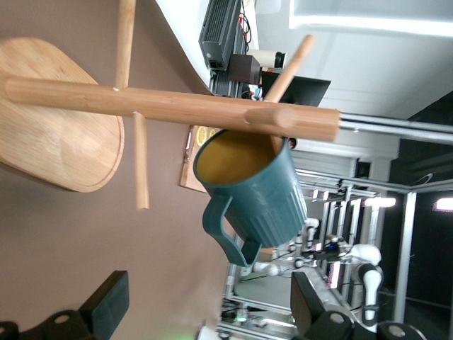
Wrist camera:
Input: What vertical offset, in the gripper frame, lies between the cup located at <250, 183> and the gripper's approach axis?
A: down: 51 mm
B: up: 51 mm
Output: B
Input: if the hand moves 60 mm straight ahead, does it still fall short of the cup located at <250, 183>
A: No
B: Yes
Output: A
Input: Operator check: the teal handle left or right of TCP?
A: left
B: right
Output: B
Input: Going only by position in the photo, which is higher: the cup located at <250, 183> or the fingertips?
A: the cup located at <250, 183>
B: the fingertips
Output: A
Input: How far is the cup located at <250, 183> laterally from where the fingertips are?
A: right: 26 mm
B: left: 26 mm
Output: A
